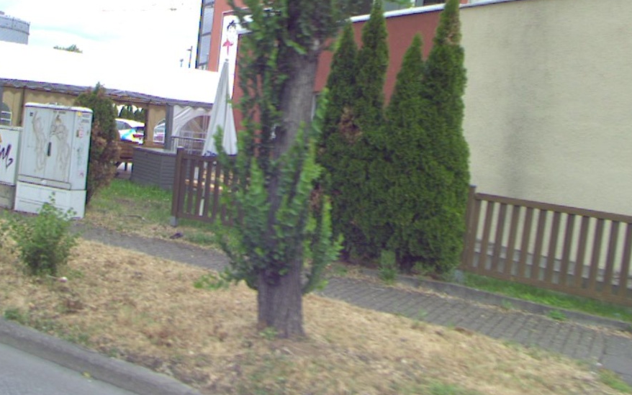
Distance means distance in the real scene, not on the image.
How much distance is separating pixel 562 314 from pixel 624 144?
2792mm

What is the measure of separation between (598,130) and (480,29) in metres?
2.52

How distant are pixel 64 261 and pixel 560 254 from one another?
672cm

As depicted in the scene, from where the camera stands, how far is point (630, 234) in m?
7.98

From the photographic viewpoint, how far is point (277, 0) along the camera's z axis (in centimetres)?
488

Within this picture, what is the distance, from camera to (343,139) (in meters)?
8.84

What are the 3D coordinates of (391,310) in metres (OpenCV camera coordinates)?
(0.70, 1.04, 7.10)

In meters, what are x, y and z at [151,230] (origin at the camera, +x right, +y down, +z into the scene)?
(-2.37, 0.46, 9.99)

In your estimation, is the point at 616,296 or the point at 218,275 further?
the point at 616,296

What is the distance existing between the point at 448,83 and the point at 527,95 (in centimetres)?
250

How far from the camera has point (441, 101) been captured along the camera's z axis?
851 cm

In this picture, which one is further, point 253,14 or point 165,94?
point 165,94

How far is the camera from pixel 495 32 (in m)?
11.0

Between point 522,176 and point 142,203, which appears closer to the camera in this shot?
point 522,176

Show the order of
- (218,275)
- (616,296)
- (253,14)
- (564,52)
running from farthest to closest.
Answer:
(564,52), (616,296), (218,275), (253,14)

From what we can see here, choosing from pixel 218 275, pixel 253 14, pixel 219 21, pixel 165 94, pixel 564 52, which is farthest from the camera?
pixel 219 21

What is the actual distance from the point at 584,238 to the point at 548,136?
8.17ft

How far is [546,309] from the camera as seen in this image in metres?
7.85

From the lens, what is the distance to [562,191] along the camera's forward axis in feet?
33.1

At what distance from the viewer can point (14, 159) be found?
10.4 meters

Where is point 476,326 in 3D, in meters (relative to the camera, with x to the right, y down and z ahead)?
(1.46, 1.15, 6.94)

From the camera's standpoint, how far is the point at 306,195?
455 centimetres

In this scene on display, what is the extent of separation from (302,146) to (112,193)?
9.40 meters
